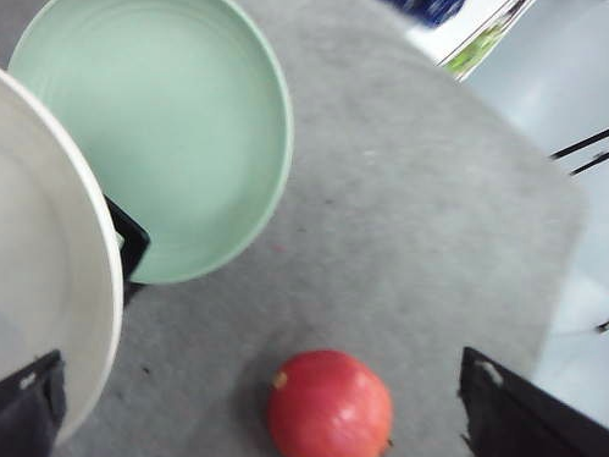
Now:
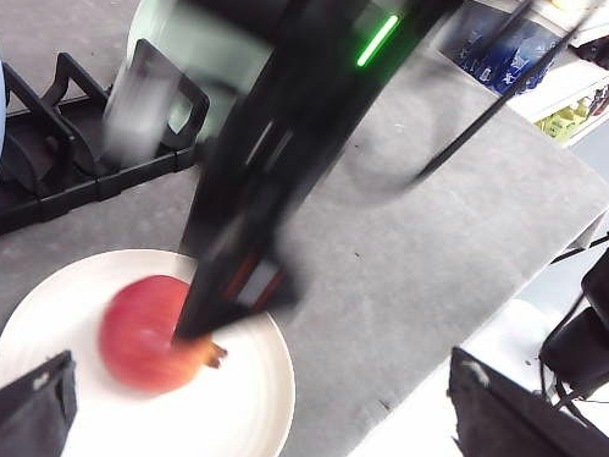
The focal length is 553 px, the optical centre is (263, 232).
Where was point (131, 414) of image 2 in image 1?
out of view
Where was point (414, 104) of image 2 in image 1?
[380, 117]
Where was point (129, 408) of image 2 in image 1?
out of view
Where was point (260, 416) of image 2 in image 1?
out of view
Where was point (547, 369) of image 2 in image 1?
out of view
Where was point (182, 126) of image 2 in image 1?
hidden
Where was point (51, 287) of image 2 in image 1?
out of view
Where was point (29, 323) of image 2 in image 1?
out of view
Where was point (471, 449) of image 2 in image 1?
on the gripper
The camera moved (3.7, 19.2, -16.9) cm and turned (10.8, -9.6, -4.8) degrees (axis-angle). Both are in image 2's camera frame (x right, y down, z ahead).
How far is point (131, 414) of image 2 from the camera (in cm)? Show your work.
Same point in image 1: out of view, so can't triangulate
Estimated depth ~ 37.8 cm
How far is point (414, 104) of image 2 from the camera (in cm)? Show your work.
Same point in image 1: (380, 117)
Lens distortion: small
With the camera's turn undone = (380, 117) rotated by (-10.8, 9.6, 4.8) degrees = (483, 234)
Parallax in y = 234 - 104 = 130 px
Pixels from centre = 234 - 232 = 2 px
Depth = (focal length * move down - pixels from centre * move ahead) / parallax = (553 * 19.2 - 2 * (-16.9)) / 130 = (10617.6 - (-33.8)) / 130 = 10651.4 / 130 = 81.9 cm
